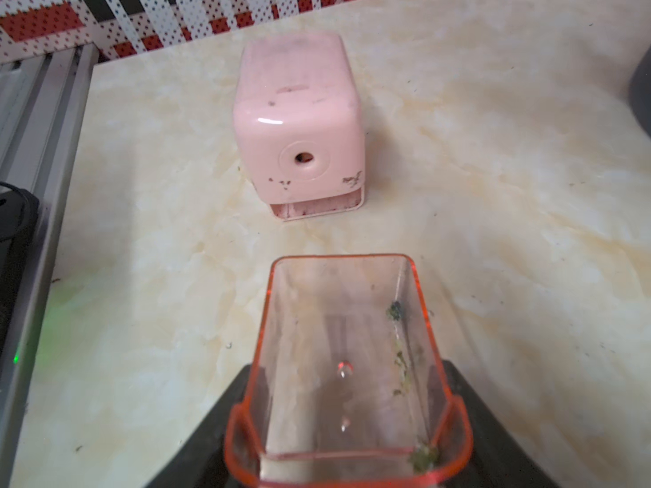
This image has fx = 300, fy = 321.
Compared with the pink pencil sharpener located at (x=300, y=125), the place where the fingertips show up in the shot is lower.
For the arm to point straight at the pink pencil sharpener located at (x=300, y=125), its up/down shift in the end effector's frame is 7 cm up.
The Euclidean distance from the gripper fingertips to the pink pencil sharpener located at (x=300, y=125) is 9 cm.
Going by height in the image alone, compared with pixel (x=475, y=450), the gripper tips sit higher.
